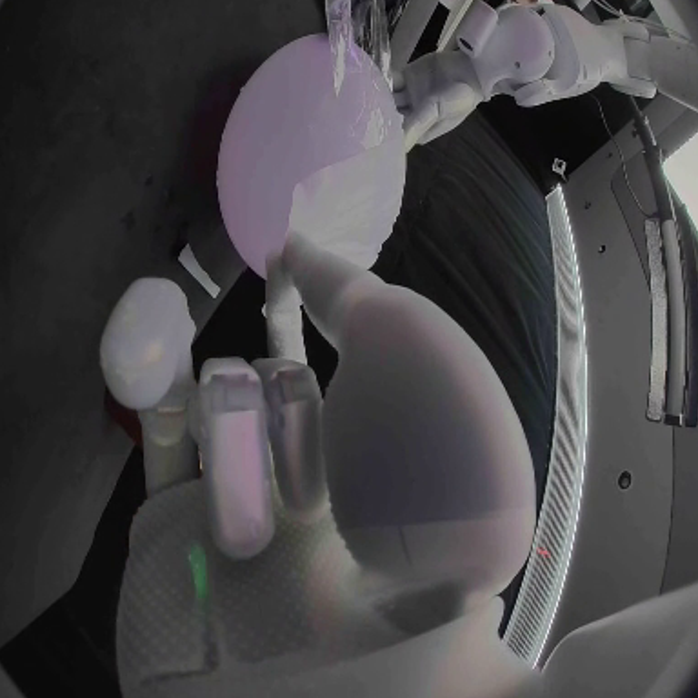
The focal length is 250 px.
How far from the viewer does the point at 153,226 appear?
0.482ft

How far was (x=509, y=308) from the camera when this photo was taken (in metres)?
1.160

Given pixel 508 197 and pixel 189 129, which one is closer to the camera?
pixel 189 129

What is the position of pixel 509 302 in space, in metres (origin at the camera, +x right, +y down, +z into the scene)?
(0.875, -0.190, 1.168)

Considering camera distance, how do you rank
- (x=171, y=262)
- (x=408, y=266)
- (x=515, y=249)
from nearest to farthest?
1. (x=171, y=262)
2. (x=408, y=266)
3. (x=515, y=249)

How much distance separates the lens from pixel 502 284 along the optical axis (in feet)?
3.843

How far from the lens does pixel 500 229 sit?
128.0 centimetres

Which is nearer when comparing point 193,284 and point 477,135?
point 193,284

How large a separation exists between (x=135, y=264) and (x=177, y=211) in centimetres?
5.1

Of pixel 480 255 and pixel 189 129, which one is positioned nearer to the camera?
pixel 189 129

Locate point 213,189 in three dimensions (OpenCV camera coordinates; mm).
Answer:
(-131, -125, 196)

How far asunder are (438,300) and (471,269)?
11.72 inches

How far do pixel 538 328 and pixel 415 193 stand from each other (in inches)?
39.72

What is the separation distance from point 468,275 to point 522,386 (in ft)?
1.799

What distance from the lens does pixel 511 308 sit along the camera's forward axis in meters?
1.165

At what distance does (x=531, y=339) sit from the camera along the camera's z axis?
1.206 m

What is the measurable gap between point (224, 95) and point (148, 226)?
0.103 metres

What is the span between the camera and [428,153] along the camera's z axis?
1.155 meters

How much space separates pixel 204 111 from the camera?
5.03 inches

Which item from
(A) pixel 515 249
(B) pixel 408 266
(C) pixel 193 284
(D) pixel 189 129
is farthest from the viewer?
(A) pixel 515 249

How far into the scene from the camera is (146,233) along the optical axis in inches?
5.62

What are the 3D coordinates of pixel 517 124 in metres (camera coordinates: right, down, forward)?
(1.576, -1.597, 1.577)

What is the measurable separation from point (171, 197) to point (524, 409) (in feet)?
4.728
